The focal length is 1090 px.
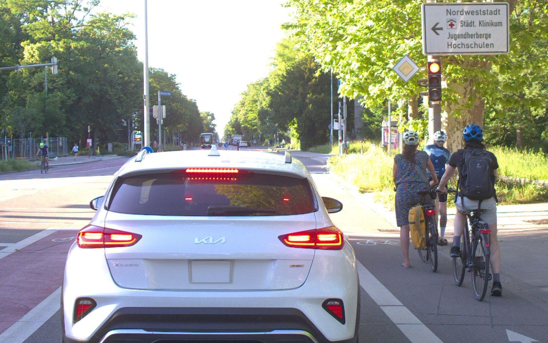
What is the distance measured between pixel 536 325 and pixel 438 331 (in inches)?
36.3

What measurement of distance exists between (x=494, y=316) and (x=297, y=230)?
444cm

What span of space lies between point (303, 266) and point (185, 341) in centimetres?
78

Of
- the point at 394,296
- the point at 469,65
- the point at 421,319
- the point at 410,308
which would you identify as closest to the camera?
the point at 421,319

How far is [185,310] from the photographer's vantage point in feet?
19.9

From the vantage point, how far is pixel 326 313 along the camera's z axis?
20.4ft

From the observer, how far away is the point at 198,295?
608 centimetres

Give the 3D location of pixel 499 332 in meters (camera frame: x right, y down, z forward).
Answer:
(1.90, 1.35, 9.24)

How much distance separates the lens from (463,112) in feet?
84.7

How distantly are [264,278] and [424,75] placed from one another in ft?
55.4

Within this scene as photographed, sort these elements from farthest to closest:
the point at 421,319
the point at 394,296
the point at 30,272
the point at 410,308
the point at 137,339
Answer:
the point at 30,272 → the point at 394,296 → the point at 410,308 → the point at 421,319 → the point at 137,339

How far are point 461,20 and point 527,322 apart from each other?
520 inches

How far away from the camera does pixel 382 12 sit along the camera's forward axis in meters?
23.5

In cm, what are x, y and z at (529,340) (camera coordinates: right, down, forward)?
(206, 136, 885)

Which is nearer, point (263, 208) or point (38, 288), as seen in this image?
point (263, 208)

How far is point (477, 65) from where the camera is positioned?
2566 cm

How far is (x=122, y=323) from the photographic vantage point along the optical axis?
6136mm

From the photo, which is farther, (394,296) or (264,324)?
(394,296)

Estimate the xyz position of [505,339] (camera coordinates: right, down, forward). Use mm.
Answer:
(1877, 1356, 8910)

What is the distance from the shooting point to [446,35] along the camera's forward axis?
872 inches

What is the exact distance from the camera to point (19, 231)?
61.4 ft

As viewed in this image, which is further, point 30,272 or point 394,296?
point 30,272

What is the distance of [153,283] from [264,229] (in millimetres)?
688
